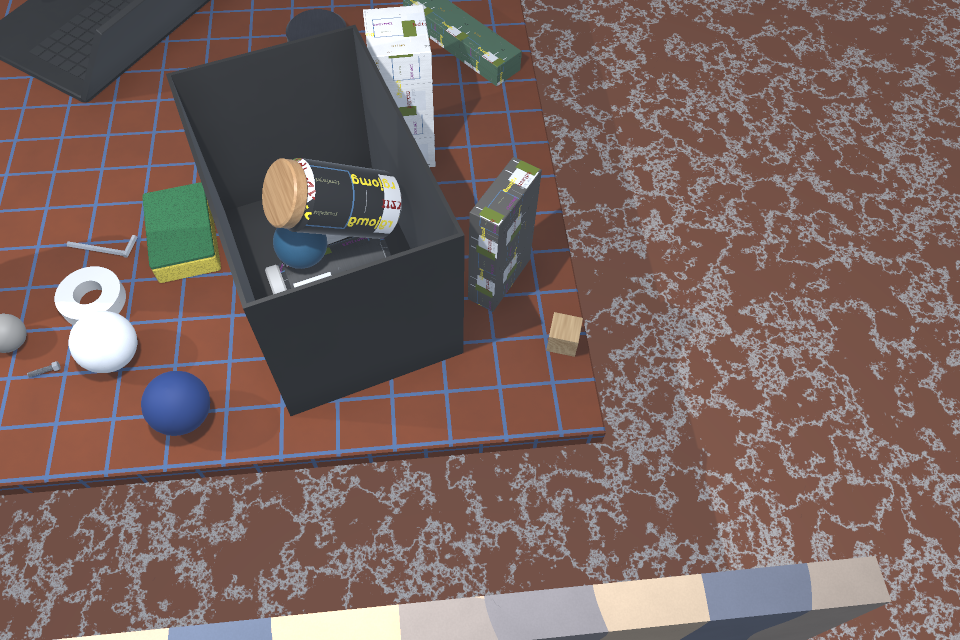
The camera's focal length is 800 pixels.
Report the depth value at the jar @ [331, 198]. Estimated at 78 centimetres.
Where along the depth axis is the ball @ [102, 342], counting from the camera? It's roughly 83 centimetres from the lens.
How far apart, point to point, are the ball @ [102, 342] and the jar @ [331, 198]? About 29 centimetres.
